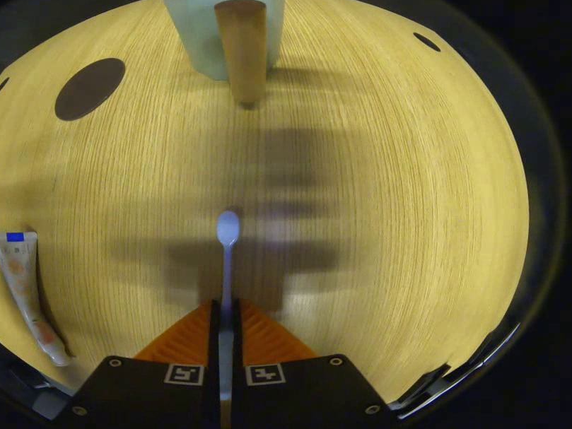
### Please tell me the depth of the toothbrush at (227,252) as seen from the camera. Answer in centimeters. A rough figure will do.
14 cm.

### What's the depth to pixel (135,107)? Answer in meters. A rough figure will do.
Depth: 0.13 m.

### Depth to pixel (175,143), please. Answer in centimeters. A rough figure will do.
Somewhere near 14 cm.

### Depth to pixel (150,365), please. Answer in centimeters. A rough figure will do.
Close to 5 cm.

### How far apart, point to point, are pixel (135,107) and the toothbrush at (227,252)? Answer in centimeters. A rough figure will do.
Just about 15 cm.

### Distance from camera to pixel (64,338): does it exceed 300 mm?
No.

